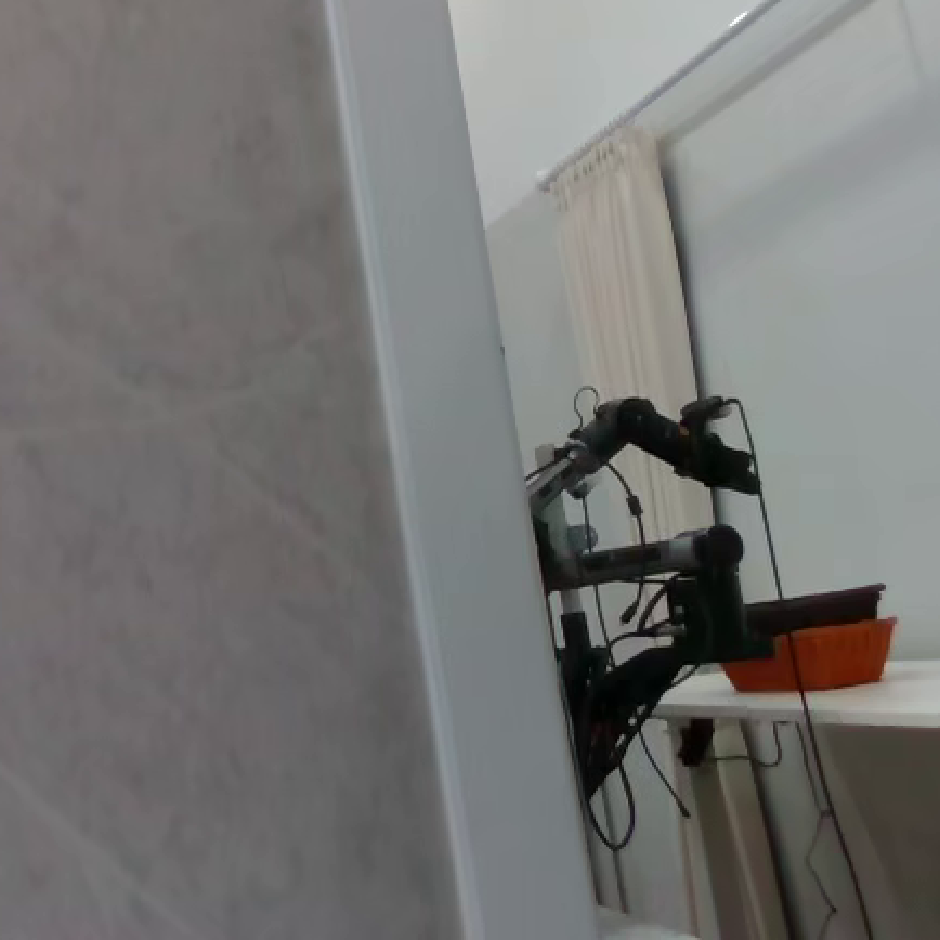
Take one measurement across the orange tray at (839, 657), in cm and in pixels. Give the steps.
Real size ≈ 29.5 cm
Edges: (726, 671), (890, 650)
Size in pixels = √((890 − 726)² + (671 − 650)²) = 165 px
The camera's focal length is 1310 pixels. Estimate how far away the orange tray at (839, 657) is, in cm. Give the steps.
Depth = focal length × real size ÷ size in pixels = 1310 × 29.5 ÷ 165 = 234.2 cm
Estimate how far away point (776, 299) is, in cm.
275.0
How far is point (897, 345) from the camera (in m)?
2.455
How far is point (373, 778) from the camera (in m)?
0.553
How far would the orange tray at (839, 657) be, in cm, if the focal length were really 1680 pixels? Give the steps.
Depth = focal length × real size ÷ size in pixels = 1680 × 29.5 ÷ 165 = 300.4 cm
